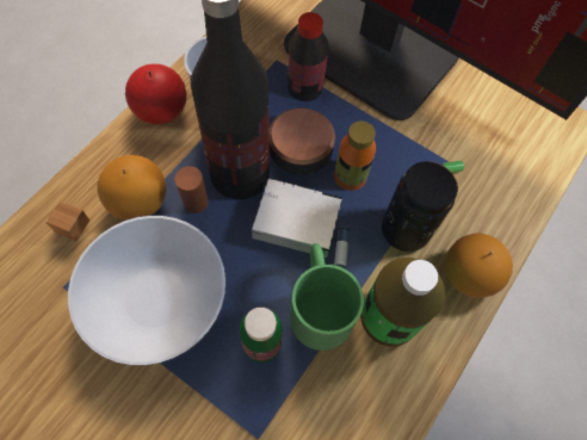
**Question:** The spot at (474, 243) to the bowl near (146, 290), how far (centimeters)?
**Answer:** 37.6

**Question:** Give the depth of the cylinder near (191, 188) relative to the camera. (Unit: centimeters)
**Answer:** 62.4

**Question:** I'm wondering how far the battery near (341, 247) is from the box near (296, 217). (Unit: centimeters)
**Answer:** 6.5

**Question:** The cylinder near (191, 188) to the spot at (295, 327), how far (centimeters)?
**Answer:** 19.4

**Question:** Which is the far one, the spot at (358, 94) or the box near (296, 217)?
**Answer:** spot at (358, 94)

